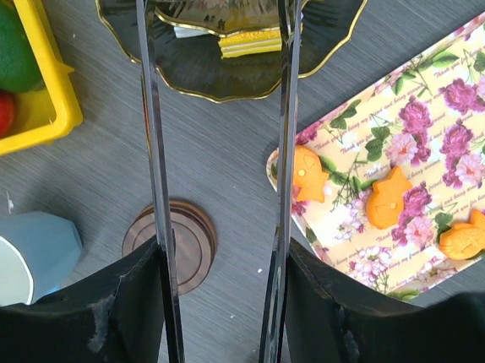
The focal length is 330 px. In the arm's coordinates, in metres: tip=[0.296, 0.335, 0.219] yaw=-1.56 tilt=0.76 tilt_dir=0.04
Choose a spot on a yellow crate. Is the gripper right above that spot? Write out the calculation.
Yellow crate: pixel (39, 118)
Going straight down, the gripper lands at: (233, 197)
Offset right in the image ≈ -0.196 m
Offset up in the image ≈ 0.080 m
Image right, in the arm's axes = (cos(yaw), sin(yaw)) = (cos(-1.56), sin(-1.56)) = (0.011, -1.000)
Image up, in the arm's axes = (-sin(yaw), cos(yaw)) = (1.000, 0.011)
Move = offset right × image right + offset up × image up = -0.196 × (0.011, -1.000) + 0.080 × (1.000, 0.011) = (0.078, 0.197) m
New position = tip + move = (0.296, 0.335) + (0.078, 0.197) = (0.374, 0.532) m
Length of the move = √(0.078² + 0.197²) = 0.212 m
Lined up (within 0.02 m)? 0.212 ≥ 0.02, so no
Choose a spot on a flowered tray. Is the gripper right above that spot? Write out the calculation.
Flowered tray: pixel (427, 120)
Going straight down, the gripper lands at: (233, 197)
Offset right in the image ≈ 0.194 m
Offset up in the image ≈ 0.080 m
Image right, in the arm's axes = (cos(yaw), sin(yaw)) = (cos(-1.56), sin(-1.56)) = (0.011, -1.000)
Image up, in the arm's axes = (-sin(yaw), cos(yaw)) = (1.000, 0.011)
Move = offset right × image right + offset up × image up = 0.194 × (0.011, -1.000) + 0.080 × (1.000, 0.011) = (0.082, -0.193) m
New position = tip + move = (0.296, 0.335) + (0.082, -0.193) = (0.378, 0.142) m
Length of the move = √(0.082² + (-0.193)²) = 0.210 m
Lined up (within 0.02 m)? 0.210 ≥ 0.02, so no
